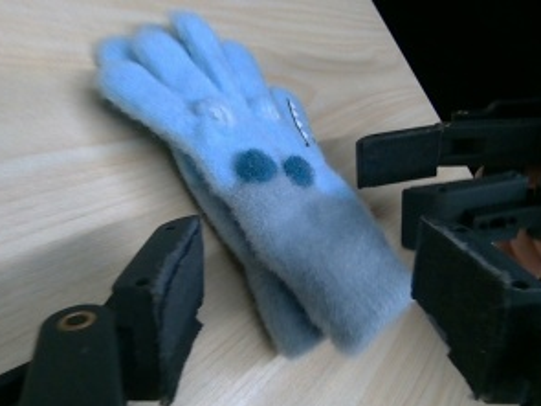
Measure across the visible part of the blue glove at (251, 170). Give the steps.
Physical span ≈ 12.8 cm
Edge pixels: (151, 26), (368, 340)
Apparent span = √((368 - 151)² + (340 - 26)²) = 382 px
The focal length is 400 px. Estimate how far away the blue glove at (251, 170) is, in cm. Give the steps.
Distance from the camera = focal length × physical span / apparent span = 400 × 12.8 / 382 = 13.4 cm
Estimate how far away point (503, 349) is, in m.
0.069
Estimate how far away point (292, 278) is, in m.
0.125
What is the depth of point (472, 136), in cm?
18.6
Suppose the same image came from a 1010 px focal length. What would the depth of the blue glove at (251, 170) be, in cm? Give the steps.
Distance from the camera = focal length × physical span / apparent span = 1010 × 12.8 / 382 = 33.8 cm
